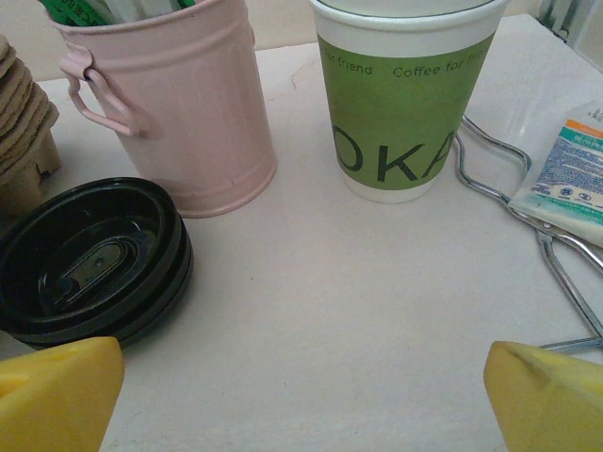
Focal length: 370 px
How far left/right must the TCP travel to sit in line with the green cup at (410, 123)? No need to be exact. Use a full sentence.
Seen from the wrist camera, the green cup at (410, 123) is offset from the fingertips by 0.05 m to the right.
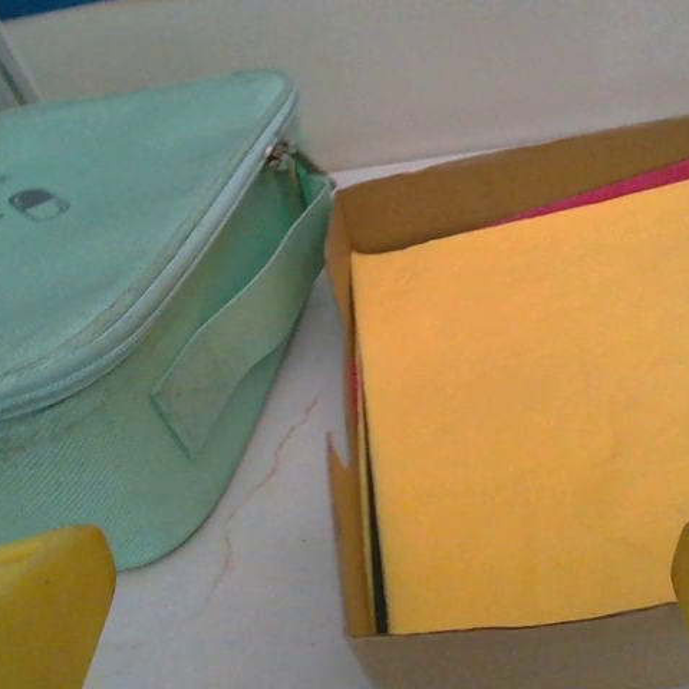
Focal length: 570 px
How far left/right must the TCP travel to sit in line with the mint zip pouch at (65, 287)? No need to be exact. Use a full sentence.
Seen from the wrist camera, the mint zip pouch at (65, 287) is offset from the fingertips by 0.11 m to the left.
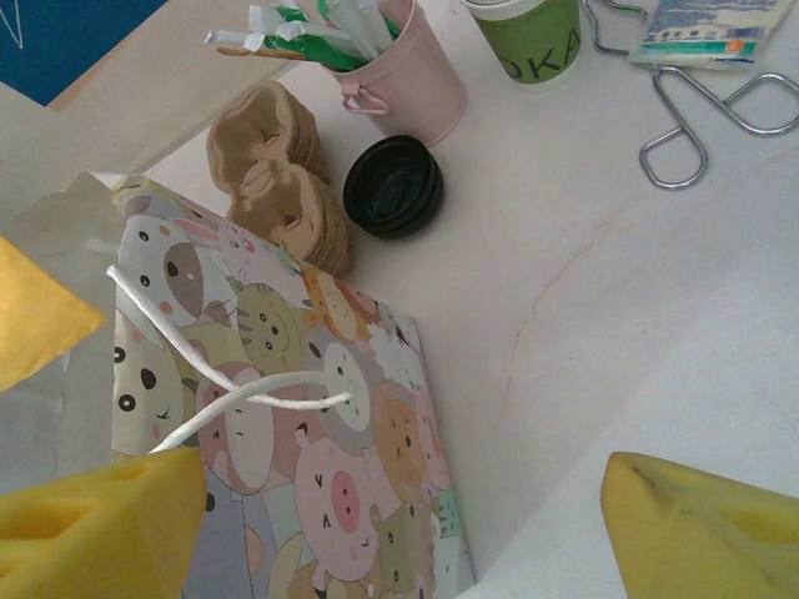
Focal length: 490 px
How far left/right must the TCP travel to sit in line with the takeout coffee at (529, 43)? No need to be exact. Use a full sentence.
Seen from the wrist camera, the takeout coffee at (529, 43) is offset from the fingertips by 0.10 m to the right.
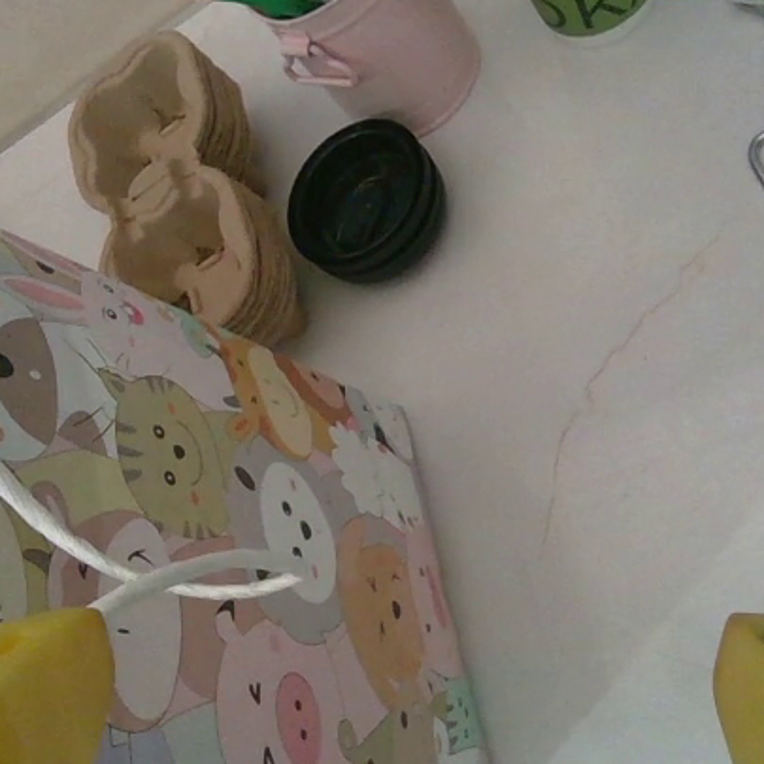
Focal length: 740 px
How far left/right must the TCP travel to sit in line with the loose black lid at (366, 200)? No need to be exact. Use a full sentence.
Seen from the wrist camera, the loose black lid at (366, 200) is offset from the fingertips by 0.03 m to the left.
